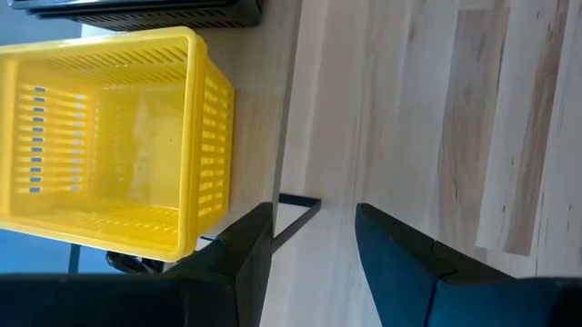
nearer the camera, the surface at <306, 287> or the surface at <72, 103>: the surface at <72, 103>
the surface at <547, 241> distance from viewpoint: 26.7 cm
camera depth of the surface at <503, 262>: 27.8 cm
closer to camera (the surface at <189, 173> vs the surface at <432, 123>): the surface at <189, 173>
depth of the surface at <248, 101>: 20.0 cm
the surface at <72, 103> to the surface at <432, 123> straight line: 32.1 cm
